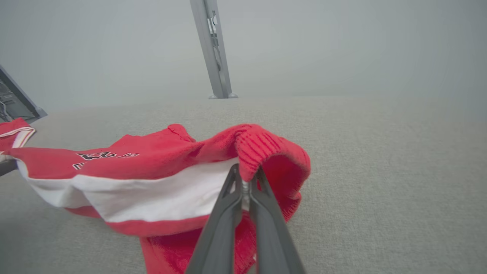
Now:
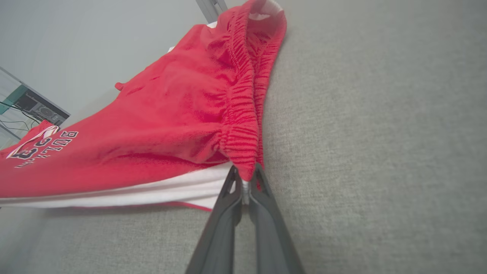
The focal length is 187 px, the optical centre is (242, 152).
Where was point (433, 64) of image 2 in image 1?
[347, 204]
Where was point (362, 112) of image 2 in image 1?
[306, 224]
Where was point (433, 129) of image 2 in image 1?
[337, 246]
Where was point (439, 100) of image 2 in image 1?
[343, 229]
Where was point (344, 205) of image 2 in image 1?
out of view
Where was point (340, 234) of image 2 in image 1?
out of view
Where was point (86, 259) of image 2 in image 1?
out of view
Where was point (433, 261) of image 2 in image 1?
out of view
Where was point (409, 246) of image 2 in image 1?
out of view
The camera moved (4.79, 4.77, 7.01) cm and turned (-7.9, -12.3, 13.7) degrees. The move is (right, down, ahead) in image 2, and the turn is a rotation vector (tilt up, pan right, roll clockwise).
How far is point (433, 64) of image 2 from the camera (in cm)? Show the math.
Match in image 1: (347, 204)
Lens distortion: too large to triangulate
Depth by eye ≈ 10.1 cm
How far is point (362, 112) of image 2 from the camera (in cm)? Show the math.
Match in image 1: (306, 224)
Lens distortion: small
Without the rotation = (306, 224) rotated by (7.9, 12.3, -13.7) degrees = (365, 179)
Parallax in y = 179 - 112 = 67 px
Pixels from centre = 179 - 152 = 27 px
Depth = (focal length * move down - pixels from centre * move ahead) / parallax = (187 * 4.77 - 27 * 7.01) / 67 = (891.99 - 189.27) / 67 = 702.72 / 67 = 10.5 cm
